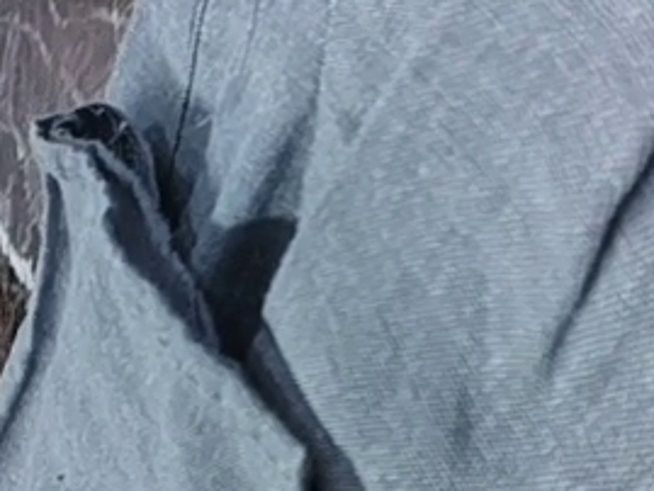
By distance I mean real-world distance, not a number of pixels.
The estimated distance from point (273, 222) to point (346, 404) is 2.9 centimeters.
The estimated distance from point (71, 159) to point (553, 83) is 9.7 centimeters.
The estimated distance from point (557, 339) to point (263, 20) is 6.9 centimeters.
